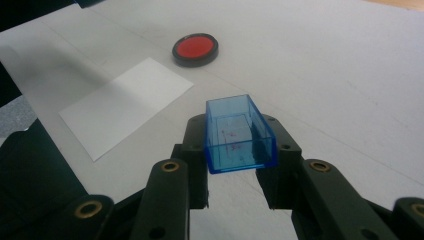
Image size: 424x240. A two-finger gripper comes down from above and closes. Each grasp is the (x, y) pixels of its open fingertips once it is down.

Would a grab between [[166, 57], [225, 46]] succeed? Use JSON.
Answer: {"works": true}

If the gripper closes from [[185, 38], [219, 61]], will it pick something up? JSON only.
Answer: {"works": true}

